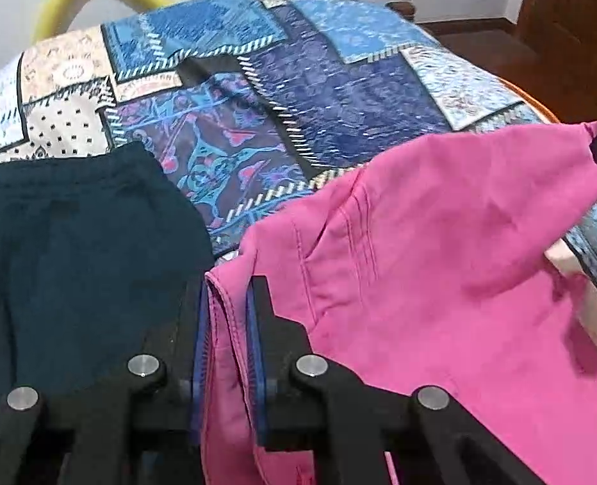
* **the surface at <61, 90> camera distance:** 41.0 centimeters
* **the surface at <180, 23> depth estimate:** 50.5 centimeters
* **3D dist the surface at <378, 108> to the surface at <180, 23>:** 32.0 centimeters
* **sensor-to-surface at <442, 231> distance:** 19.0 centimeters
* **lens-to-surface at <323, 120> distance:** 46.2 centimeters
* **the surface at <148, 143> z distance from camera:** 42.8 centimeters
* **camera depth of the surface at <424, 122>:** 46.3 centimeters
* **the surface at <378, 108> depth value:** 47.4 centimeters
